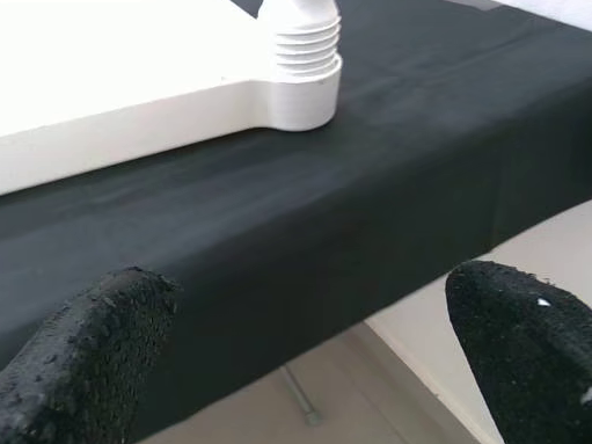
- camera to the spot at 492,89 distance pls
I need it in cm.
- The depth is 32.2 centimeters.
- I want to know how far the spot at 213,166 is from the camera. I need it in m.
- Estimated at 0.248 meters.
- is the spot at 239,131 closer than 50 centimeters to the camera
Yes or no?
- Yes.
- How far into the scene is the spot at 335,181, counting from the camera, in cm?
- 24.5 centimeters, roughly.
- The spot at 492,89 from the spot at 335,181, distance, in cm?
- approx 15.0 centimeters
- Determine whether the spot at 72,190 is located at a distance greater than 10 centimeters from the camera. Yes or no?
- Yes.
